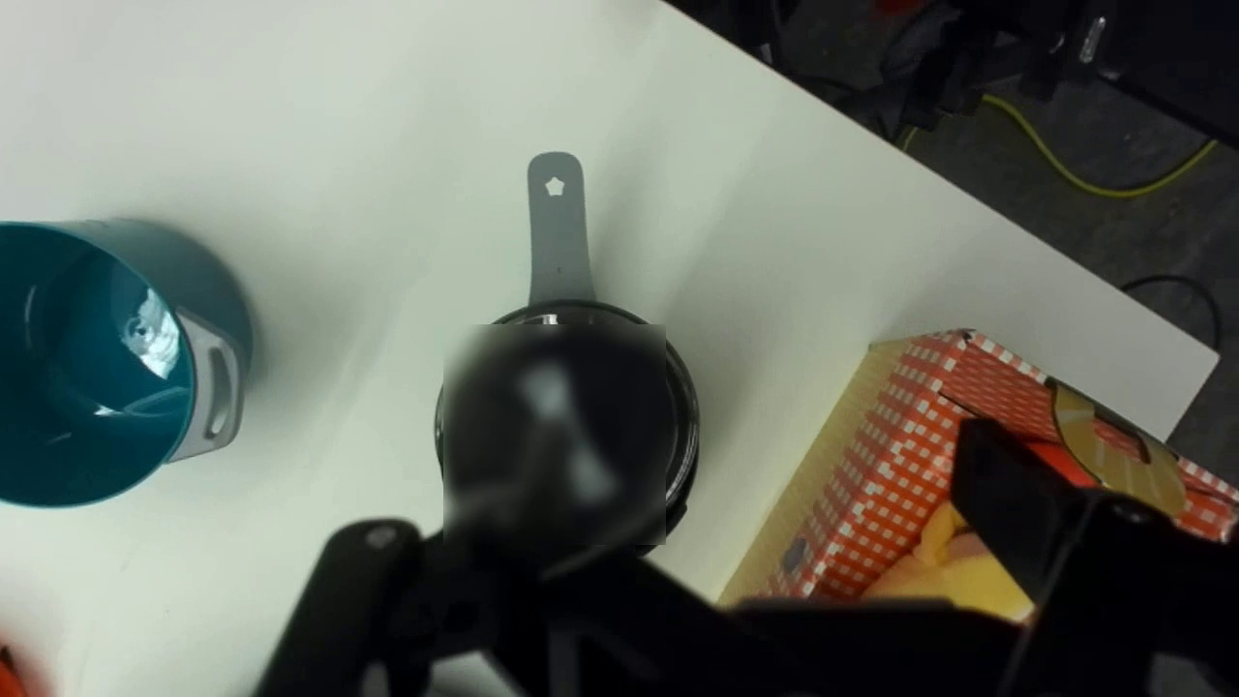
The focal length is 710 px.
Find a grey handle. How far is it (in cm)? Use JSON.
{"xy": [561, 279], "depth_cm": 30.0}
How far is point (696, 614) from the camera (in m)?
0.086
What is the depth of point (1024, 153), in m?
1.262
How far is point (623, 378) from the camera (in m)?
0.298
